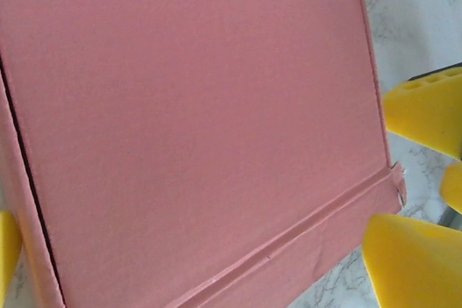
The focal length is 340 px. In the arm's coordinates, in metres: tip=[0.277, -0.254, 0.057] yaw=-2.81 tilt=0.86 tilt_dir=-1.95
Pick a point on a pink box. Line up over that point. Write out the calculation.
Pink box: at (175, 75)
Going straight down, the gripper lands at: (152, 219)
Error right in the picture ≈ 0.007 m
Error up in the picture ≈ 0.049 m
Picture right, in the arm's axes = (cos(yaw), sin(yaw)) = (cos(-2.81), sin(-2.81)) = (-0.946, -0.326)
Picture up, in the arm's axes = (-sin(yaw), cos(yaw)) = (0.326, -0.946)
Move = error right × picture right + error up × picture up = 0.007 × (-0.946, -0.326) + 0.049 × (0.326, -0.946) = (0.009, -0.049) m
New position = tip + move = (0.277, -0.254) + (0.009, -0.049) = (0.286, -0.303) m
Length of the move = √(0.009² + (-0.049)²) = 0.050 m
Already lined up (within 0.02 m)? 0.050 ≥ 0.02, so no
